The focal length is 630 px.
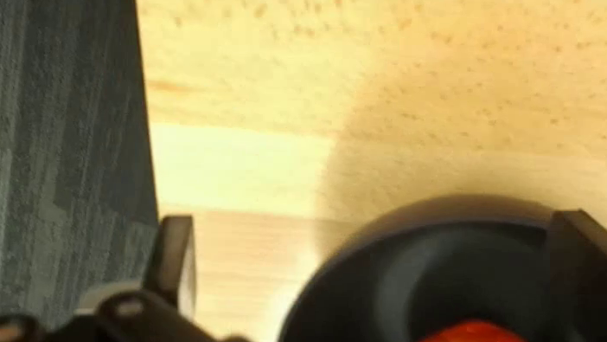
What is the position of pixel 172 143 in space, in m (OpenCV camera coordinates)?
(-0.066, -0.014, 0.317)

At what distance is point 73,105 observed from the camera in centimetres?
117.7

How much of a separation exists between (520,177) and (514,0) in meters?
0.07

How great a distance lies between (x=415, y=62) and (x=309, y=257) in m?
0.11

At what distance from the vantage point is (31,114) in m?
1.20

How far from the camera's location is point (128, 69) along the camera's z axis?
3.695ft

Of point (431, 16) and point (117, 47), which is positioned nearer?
point (431, 16)

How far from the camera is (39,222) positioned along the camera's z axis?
1288 mm

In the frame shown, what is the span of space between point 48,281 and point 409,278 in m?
1.21

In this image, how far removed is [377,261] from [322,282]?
0.124 feet

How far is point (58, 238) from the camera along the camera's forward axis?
4.239 ft

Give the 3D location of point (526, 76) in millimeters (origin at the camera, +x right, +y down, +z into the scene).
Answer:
(91, -38, 270)

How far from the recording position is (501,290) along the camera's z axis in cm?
30.1

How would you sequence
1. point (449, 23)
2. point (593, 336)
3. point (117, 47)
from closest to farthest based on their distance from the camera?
1. point (593, 336)
2. point (449, 23)
3. point (117, 47)

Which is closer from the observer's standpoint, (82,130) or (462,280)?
(462,280)

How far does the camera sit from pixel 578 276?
0.475 ft

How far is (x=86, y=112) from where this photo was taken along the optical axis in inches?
46.29

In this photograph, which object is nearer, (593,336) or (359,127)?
(593,336)

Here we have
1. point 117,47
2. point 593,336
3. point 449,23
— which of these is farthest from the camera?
point 117,47

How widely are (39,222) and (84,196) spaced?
134mm

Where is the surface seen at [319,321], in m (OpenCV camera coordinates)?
(0.007, 0.068, 0.283)

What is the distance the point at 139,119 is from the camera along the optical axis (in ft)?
3.79

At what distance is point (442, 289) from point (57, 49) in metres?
1.02
